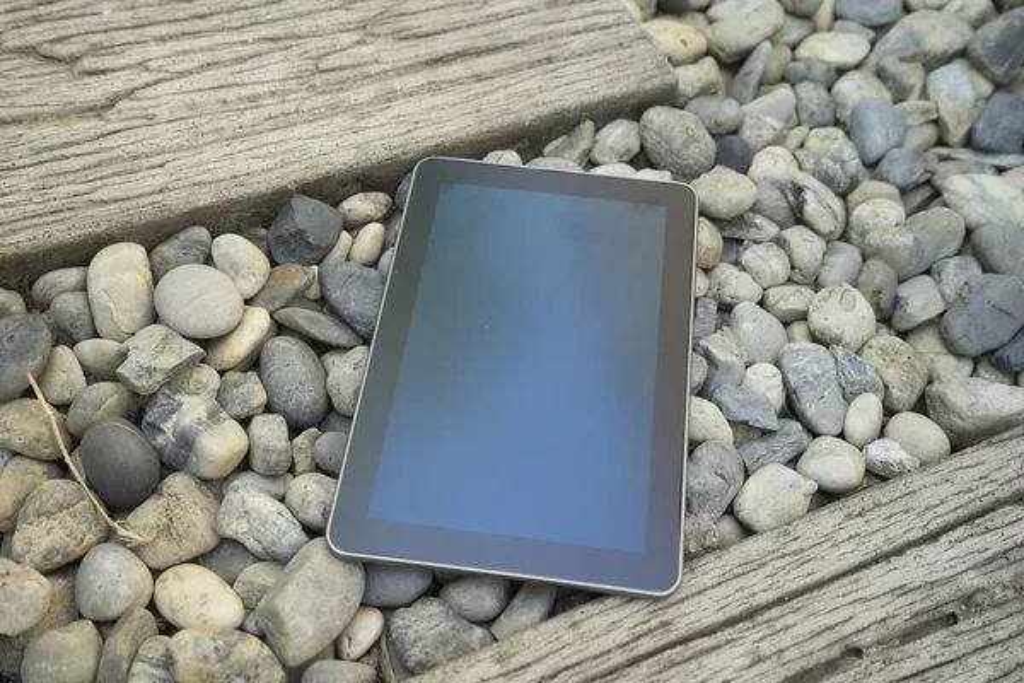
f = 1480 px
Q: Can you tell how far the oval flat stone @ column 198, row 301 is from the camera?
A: around 33.6 inches
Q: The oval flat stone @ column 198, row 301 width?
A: around 2.0 inches
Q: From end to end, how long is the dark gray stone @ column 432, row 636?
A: around 2.2 inches
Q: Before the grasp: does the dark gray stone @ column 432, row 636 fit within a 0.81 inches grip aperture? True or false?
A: false
